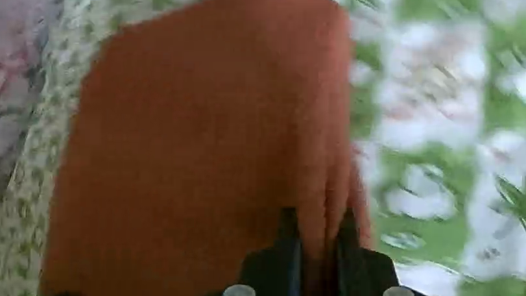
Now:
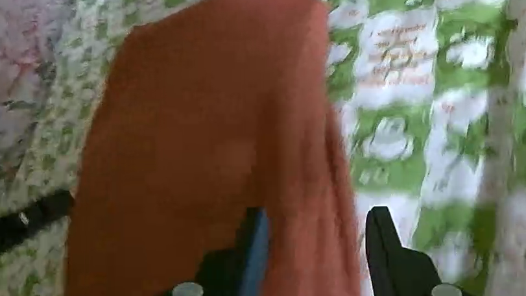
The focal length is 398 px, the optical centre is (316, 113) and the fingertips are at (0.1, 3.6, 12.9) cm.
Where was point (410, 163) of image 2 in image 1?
[450, 224]
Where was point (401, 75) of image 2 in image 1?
[438, 108]
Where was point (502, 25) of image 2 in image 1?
out of view
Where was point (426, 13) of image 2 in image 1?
[470, 27]
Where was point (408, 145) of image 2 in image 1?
[447, 200]
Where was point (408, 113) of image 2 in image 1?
[448, 159]
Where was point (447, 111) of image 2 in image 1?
[498, 159]
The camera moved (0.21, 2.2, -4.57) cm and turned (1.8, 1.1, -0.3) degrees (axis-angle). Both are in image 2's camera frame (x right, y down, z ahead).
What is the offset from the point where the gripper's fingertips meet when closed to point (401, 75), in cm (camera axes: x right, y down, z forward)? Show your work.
Match in image 1: (438, 108)
Lens distortion: small
Without the rotation = (438, 108) rotated by (-1.8, -1.1, 0.3) degrees = (430, 121)
Shift in y = 121 - 75 = 46 px
Pixels from centre = 121 - 113 = 8 px
Depth = (focal length × move down - pixels from centre × move ahead) / shift = (398 × 2.2 - 8 × (-4.57)) / 46 = (875.6 - (-36.56)) / 46 = 912.16 / 46 = 19.8 cm
Right of the camera = (x - centre x) × depth / focal length = (401 - 316) × 19.8 / 398 = 4.2 cm
Down from the camera = (y - centre y) × depth / focal length = (75 - 113) × 19.8 / 398 = -1.9 cm
From the fingertips = (right, down, depth) - fingertips = (4.2, -1.9, 19.8) - (0.1, 3.6, 12.9) = (4.1, -5.5, 6.9) cm
If I closed now, would that point be between the fingertips? no
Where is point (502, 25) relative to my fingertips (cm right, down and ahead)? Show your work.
Match in image 1: out of view, so can't triangulate
Depth ≈ 17.0 cm
Right of the camera ≈ 8.8 cm
Down from the camera ≈ -4.2 cm
From the fingertips = (right, down, depth) - fingertips = (8.8, -4.2, 17.0) - (0.1, 3.6, 12.9) = (8.7, -7.8, 4.1) cm
If I closed now, would that point be between the fingertips? no
